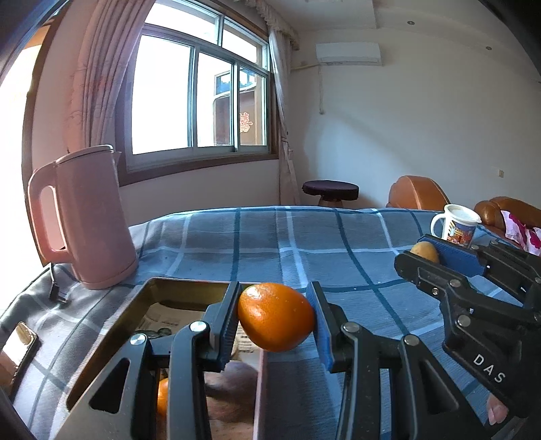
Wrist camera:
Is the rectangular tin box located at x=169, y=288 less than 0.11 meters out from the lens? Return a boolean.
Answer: False
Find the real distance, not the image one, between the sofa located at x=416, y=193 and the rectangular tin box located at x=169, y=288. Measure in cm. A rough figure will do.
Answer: 144 centimeters
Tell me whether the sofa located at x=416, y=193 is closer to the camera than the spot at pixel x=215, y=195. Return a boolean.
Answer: True
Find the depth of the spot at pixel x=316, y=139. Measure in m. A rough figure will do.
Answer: 2.38 meters
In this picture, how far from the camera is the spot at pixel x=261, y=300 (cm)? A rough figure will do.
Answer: 9 centimeters
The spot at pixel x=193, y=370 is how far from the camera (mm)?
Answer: 53 millimeters
